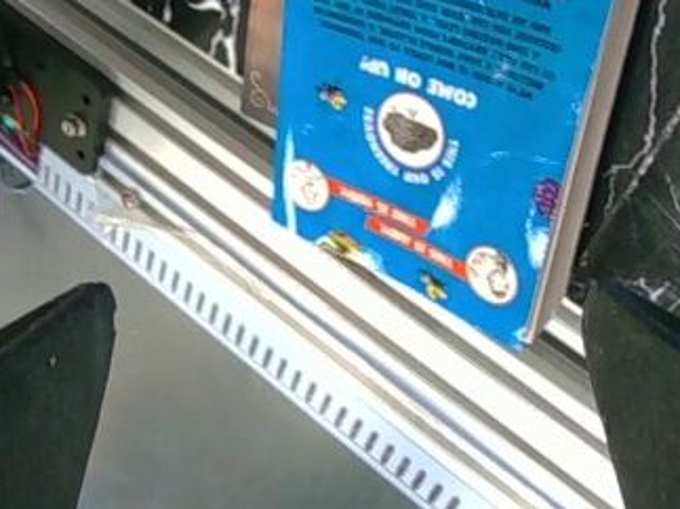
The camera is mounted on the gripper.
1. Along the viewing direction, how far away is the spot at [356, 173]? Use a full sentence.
Measured from the camera, the spot at [356, 173] is 0.33 m away.
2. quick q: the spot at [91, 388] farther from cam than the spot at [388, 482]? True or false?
false
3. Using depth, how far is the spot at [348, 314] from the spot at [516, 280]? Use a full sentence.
A straight line from the spot at [348, 314] to the spot at [516, 280] would be 0.15 m long.
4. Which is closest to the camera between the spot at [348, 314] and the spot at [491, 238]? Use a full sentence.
Between the spot at [348, 314] and the spot at [491, 238], the lens is nearest to the spot at [491, 238].
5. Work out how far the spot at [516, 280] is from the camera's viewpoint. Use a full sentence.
From the look of it, the spot at [516, 280] is 0.30 m from the camera.
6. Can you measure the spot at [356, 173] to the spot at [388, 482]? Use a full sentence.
The distance from the spot at [356, 173] to the spot at [388, 482] is 0.21 m.
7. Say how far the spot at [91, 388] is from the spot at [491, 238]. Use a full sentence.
Measured in 3D, the distance from the spot at [91, 388] to the spot at [491, 238] is 0.19 m.
